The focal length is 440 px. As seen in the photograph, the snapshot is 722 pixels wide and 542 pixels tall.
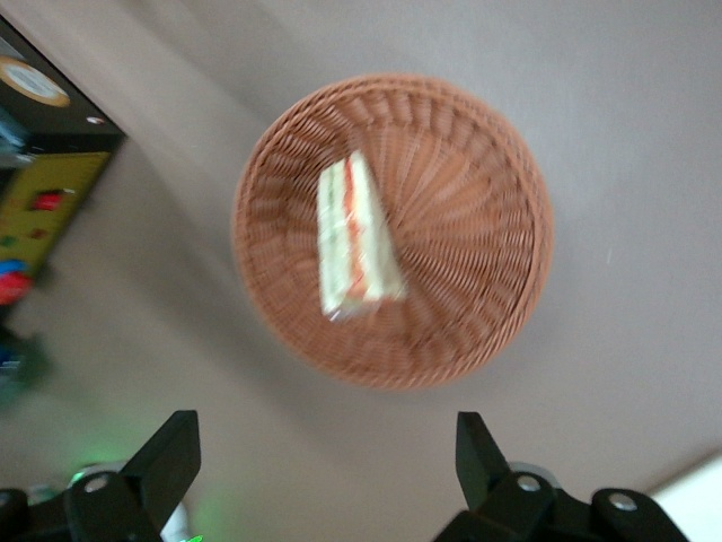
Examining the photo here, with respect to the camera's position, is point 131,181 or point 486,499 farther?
point 131,181

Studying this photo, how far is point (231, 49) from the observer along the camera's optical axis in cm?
42.4

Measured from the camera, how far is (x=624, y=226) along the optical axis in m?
0.409

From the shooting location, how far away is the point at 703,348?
0.430 meters

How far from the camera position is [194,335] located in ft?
1.747

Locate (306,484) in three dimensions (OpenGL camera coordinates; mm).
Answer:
(-76, -272, -570)

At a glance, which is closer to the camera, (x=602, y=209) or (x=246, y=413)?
(x=602, y=209)

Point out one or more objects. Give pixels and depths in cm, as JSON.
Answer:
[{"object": "sandwich", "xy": [355, 237], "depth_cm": 36.4}, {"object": "round reddish-brown basket", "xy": [498, 171], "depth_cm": 38.7}]

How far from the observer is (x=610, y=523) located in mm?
89

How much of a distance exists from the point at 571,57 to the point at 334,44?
0.211 metres

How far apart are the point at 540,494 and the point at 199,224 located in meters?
0.461

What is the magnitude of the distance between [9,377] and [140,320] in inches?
9.24

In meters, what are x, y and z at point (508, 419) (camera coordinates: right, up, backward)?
(0.162, -0.160, -0.491)

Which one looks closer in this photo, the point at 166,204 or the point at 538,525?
the point at 538,525

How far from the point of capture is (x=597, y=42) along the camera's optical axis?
0.369 metres

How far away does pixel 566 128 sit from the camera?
1.287 feet

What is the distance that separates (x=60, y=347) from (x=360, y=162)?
18.84 inches

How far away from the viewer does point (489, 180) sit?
0.406 metres
